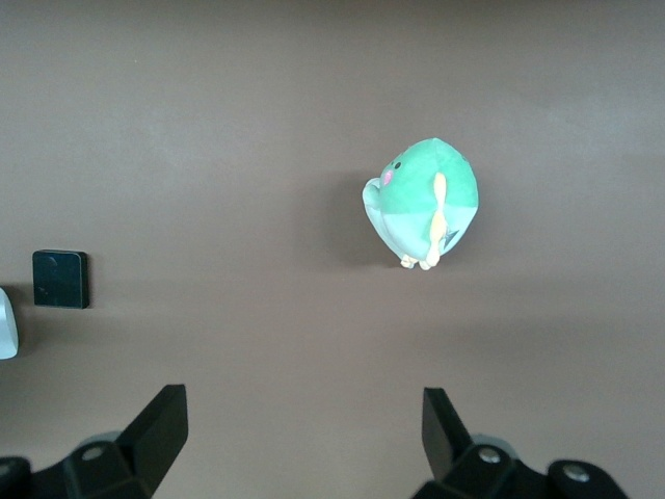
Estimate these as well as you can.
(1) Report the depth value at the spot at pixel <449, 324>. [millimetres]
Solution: About 599 mm.
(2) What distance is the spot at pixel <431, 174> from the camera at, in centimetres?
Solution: 39.6 cm or so.
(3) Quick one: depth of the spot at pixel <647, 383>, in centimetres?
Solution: About 60.8 cm from the camera.
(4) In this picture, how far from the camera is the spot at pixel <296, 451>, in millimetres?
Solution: 631 mm.
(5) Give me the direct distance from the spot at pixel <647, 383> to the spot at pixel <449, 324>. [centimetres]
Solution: Looks like 32.0 cm.
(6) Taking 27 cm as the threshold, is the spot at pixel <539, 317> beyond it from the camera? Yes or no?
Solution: yes
